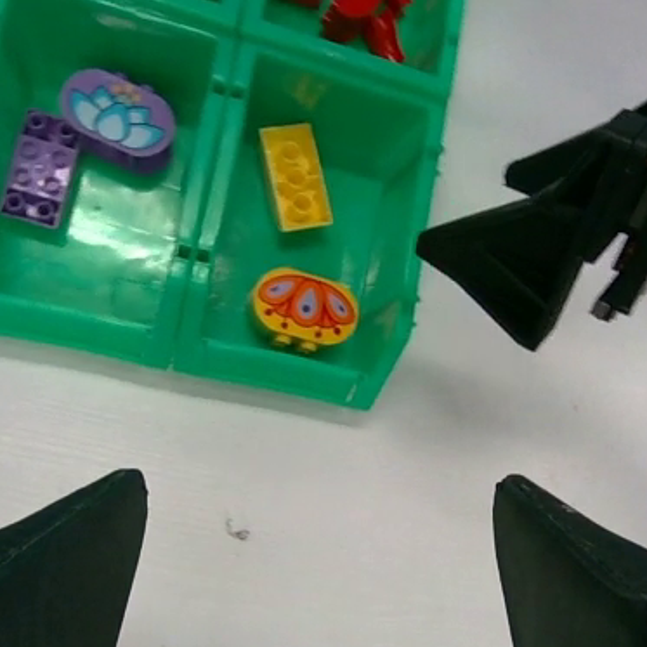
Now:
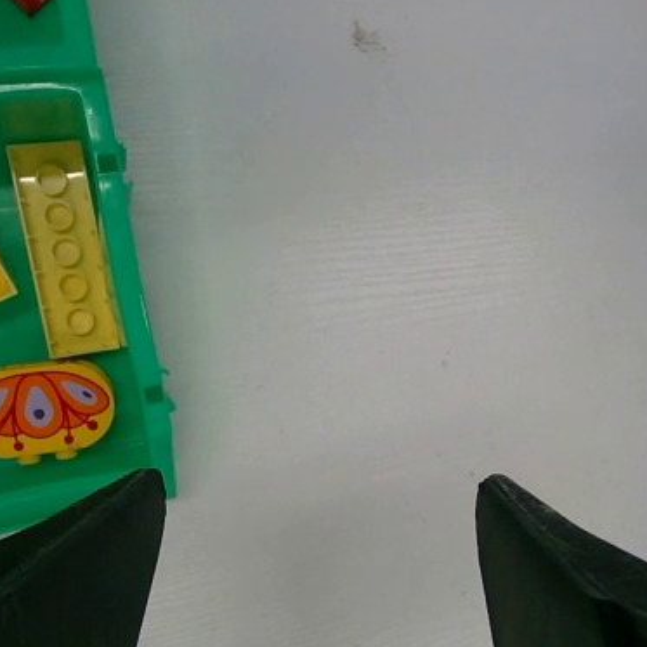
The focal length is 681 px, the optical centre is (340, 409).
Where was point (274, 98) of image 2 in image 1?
hidden
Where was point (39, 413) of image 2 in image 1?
[306, 308]
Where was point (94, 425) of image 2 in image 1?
[338, 331]
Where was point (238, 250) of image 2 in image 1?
hidden
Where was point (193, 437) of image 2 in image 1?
[383, 386]
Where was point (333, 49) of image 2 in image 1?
hidden
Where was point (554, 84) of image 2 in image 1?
out of view
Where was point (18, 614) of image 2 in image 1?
on the gripper
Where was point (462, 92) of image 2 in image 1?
hidden
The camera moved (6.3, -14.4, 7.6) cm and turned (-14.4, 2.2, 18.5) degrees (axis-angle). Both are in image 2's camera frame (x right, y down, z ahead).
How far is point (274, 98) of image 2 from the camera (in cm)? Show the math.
Same point in image 1: hidden, so can't triangulate
Depth: about 34.2 cm
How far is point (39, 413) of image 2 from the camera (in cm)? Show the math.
Same point in image 1: (306, 308)
Lens distortion: small
Corrected for the turn = (306, 308) rotated by (14.4, -2.2, -18.5) degrees = (215, 147)
Shift in y = 147 - 413 = -266 px
Pixels from centre = 147 - 409 = -262 px
Depth = (focal length * move down - pixels from centre * move ahead) / shift = (681 * (-14.4) - (-262) * 7.6) / (-266) = (-9806.4 - (-1991.2)) / (-266) = -7815.2 / (-266) = 29.4 cm
